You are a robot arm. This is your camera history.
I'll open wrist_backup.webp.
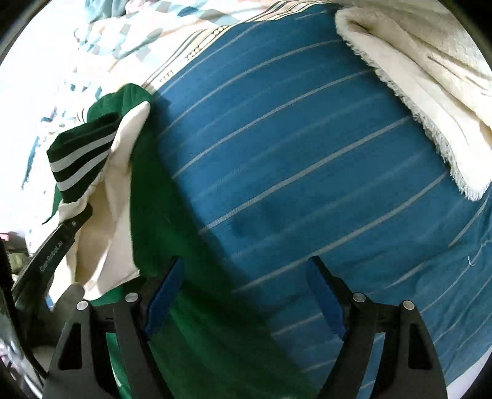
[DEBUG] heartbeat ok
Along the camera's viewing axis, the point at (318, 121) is 5.3 inches out.
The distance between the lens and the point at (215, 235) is 6.3 inches.
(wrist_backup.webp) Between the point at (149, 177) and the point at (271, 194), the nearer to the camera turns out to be the point at (271, 194).
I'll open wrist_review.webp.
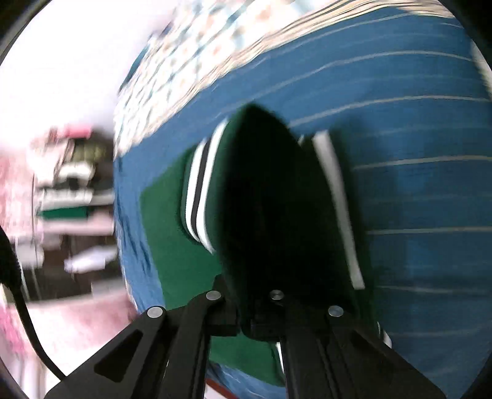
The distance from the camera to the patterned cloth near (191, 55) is 13.0 inches.
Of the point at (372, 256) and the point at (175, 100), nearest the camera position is the point at (372, 256).
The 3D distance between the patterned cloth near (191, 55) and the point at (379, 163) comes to 18.1 inches.
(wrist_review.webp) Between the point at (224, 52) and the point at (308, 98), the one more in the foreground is the point at (308, 98).
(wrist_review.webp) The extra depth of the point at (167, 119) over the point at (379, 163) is 10.8 inches.
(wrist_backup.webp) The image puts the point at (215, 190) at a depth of 6.4 inches.
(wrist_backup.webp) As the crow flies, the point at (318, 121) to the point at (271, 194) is 2.9 inches.
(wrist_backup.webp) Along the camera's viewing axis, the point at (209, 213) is 6.4 inches out.
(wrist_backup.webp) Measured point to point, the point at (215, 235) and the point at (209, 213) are 0.8 inches apart.
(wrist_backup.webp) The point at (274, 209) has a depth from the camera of 5.7 inches.
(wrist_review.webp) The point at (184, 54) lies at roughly 13.6 inches from the camera.
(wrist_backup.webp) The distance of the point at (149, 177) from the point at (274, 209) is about 5.1 inches.
